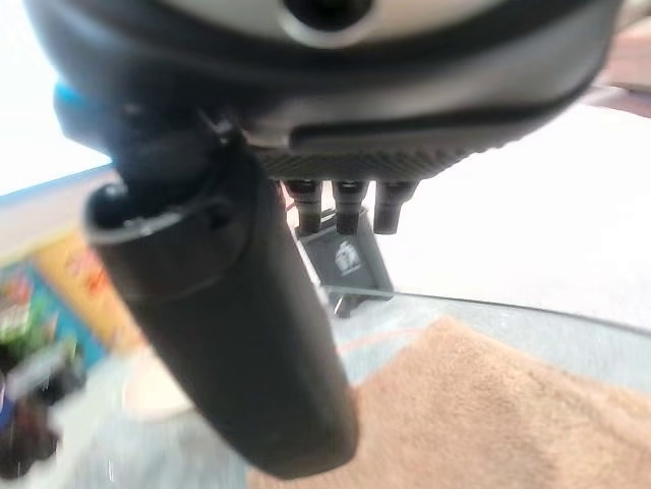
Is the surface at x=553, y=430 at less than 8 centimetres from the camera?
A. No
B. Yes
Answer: A.
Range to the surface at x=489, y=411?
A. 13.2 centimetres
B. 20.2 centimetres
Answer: B.
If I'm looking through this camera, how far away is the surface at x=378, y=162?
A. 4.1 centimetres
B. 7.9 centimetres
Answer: B.
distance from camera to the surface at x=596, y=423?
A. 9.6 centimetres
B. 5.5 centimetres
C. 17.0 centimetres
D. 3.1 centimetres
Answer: C.
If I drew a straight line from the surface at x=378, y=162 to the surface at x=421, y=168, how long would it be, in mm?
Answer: 11 millimetres
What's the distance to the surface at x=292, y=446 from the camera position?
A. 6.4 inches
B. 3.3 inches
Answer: B.
